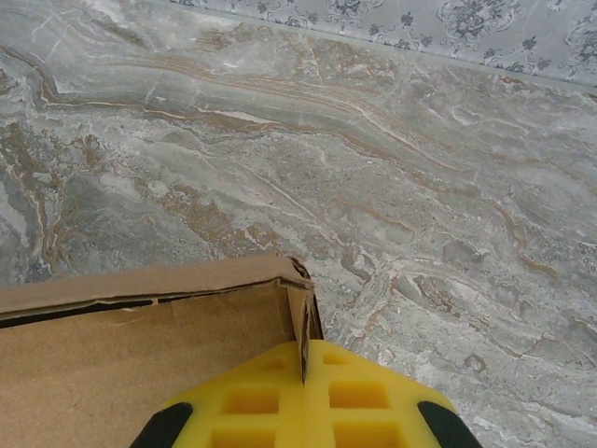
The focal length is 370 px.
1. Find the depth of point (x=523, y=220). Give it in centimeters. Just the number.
28.9
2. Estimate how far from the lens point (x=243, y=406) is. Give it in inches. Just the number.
2.9
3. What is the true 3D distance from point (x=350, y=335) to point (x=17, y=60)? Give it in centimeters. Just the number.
37.9
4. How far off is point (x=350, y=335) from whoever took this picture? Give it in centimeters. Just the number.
25.4
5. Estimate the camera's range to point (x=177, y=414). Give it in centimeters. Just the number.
6.1
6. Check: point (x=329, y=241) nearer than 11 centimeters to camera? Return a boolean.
False
